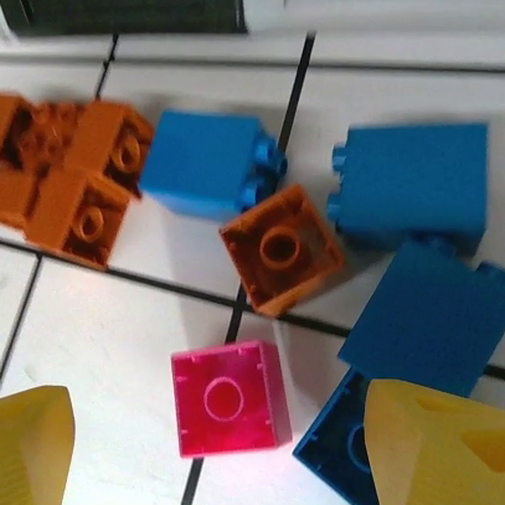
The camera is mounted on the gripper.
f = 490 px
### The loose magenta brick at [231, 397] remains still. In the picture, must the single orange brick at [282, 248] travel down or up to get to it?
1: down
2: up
1

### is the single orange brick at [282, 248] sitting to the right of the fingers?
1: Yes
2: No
1

